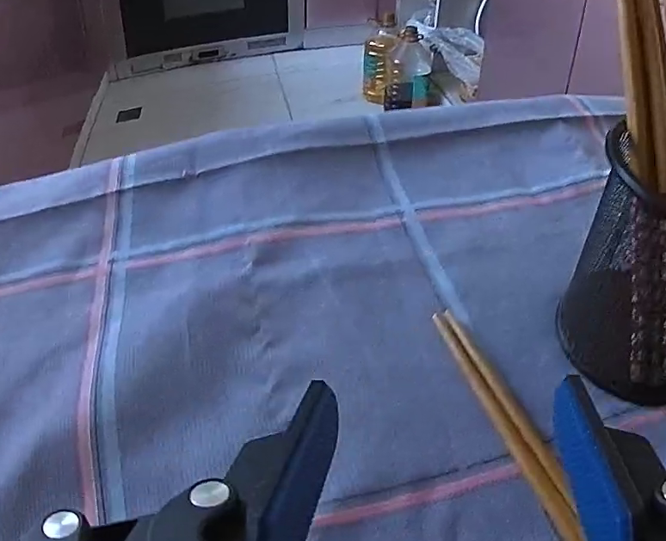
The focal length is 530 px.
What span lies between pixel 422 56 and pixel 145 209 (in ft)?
5.34

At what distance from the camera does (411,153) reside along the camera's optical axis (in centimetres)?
32.6

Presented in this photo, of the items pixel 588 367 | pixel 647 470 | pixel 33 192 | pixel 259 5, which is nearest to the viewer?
pixel 647 470

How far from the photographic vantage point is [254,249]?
0.886ft

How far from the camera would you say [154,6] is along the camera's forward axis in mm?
2027

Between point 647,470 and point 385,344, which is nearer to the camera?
point 647,470

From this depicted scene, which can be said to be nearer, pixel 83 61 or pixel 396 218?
pixel 396 218

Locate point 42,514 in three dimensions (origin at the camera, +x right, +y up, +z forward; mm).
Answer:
(-120, -94, 170)

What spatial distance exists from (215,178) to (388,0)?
2.17 metres

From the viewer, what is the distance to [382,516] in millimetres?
174

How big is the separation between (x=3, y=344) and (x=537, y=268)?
27.9 centimetres

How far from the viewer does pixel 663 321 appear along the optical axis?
0.17 metres

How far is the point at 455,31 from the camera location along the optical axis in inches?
62.67

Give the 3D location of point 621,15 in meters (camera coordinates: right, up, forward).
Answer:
(0.110, 0.102, 0.169)

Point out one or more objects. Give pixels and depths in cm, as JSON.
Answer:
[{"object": "tabletop", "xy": [8, 320], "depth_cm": 24.1}]

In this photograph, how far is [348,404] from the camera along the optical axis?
20.8 cm

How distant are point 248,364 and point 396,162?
164 mm

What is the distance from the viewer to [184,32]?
84.67 inches
